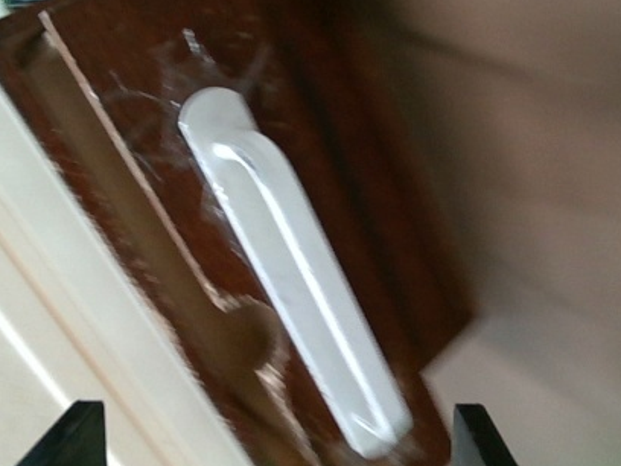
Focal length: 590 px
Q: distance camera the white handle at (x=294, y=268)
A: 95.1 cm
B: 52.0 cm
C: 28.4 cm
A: C
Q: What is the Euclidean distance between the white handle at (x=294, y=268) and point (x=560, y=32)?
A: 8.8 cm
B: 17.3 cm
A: B
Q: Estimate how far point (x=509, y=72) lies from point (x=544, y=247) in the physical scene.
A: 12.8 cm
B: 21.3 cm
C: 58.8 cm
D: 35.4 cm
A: A
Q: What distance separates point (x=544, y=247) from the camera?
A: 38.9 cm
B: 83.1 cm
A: A
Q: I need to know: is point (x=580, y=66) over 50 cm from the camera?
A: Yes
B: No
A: B
